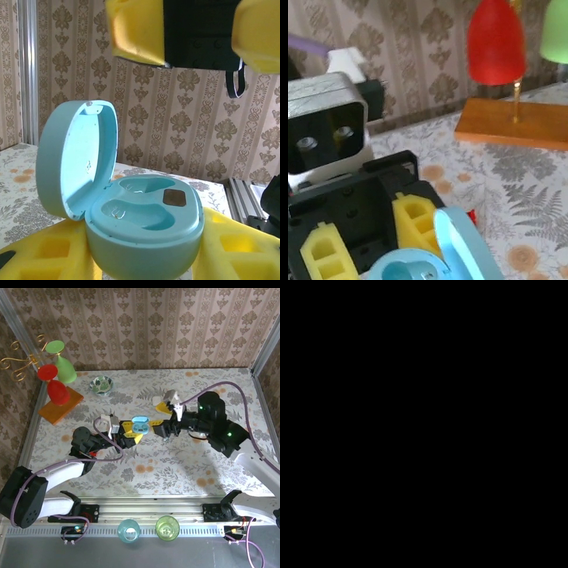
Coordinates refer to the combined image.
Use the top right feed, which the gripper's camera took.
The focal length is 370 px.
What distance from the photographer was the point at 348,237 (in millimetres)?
215

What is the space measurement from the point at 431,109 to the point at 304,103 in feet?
2.190

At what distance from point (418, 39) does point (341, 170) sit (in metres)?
0.567

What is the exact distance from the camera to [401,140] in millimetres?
708

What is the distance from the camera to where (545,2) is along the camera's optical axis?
784 millimetres

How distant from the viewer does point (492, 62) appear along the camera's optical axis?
49.1 cm

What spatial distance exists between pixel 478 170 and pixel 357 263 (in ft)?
1.387

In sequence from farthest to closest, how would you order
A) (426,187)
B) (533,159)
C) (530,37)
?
1. (530,37)
2. (533,159)
3. (426,187)

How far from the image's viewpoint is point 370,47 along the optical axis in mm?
711

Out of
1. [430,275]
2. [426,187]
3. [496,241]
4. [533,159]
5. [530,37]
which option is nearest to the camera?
[430,275]

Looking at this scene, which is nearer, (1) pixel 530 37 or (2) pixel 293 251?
(2) pixel 293 251

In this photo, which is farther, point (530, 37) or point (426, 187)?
point (530, 37)

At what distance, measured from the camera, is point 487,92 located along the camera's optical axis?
85.6 centimetres

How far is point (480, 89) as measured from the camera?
847 mm

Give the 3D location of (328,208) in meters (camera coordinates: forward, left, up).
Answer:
(0.203, 0.054, -0.037)

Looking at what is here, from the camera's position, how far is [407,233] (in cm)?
19.1

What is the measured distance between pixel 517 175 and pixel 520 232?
11.5 centimetres

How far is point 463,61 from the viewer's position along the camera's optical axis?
794 mm

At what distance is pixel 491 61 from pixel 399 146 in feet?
0.885

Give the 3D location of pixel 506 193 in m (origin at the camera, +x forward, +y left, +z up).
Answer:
(0.564, -0.122, -0.084)

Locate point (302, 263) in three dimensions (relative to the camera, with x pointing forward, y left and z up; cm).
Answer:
(17.4, 5.9, -5.8)

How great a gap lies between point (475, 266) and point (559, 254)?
376mm

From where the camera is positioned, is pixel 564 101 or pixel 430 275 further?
pixel 564 101
